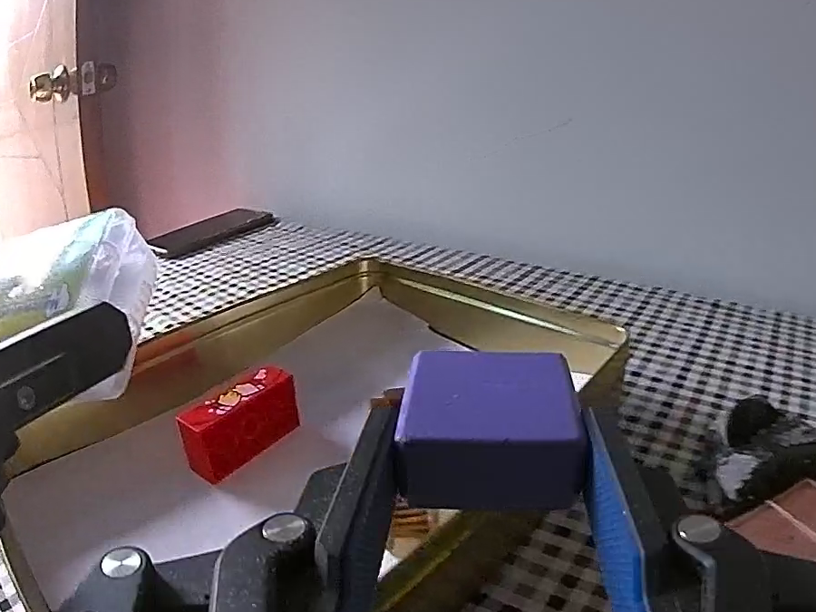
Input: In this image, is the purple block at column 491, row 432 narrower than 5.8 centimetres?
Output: yes
